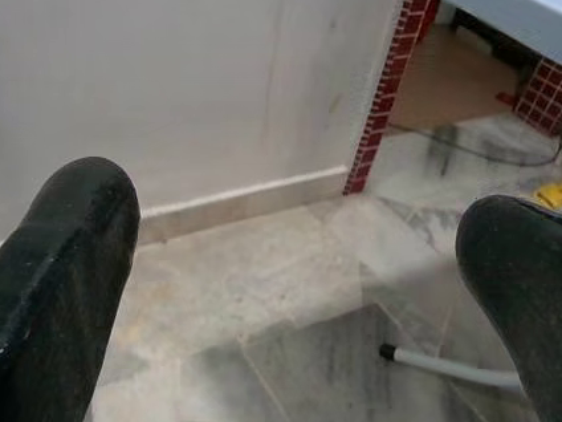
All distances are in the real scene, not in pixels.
Prompt: need distance the point at (279,406) to the point at (521,3)
Response: 715 mm.

Prompt: distance between the point at (204,230) and the point at (28,296)?
Response: 1143 mm.

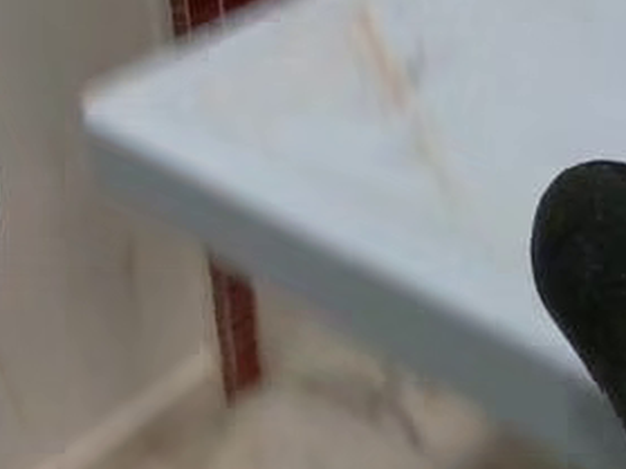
Prompt: need distance the point at (295,230) to the point at (304,39)
Response: 159 mm.

Prompt: distance between the point at (238,250) and the point at (490,34)?
Response: 182 mm.

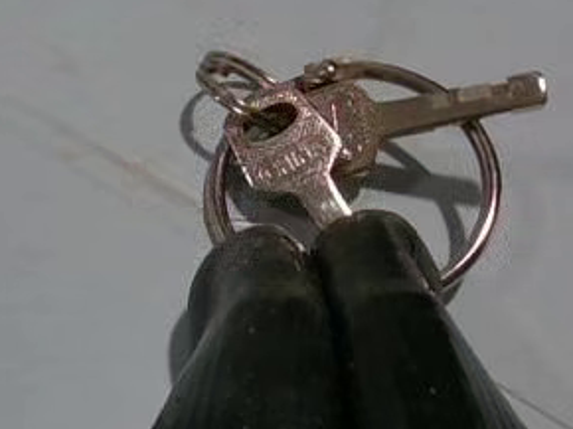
Prompt: need distance the point at (449,76) to the point at (216,267)
Response: 57 mm.

Prompt: distance between the point at (471,188) and the point at (437,412)?
Response: 77 mm.

